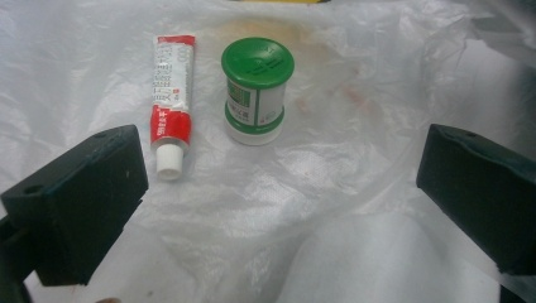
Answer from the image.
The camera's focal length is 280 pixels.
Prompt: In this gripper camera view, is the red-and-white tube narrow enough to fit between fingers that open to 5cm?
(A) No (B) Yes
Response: B

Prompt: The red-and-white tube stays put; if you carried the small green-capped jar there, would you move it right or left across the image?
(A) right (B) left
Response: B

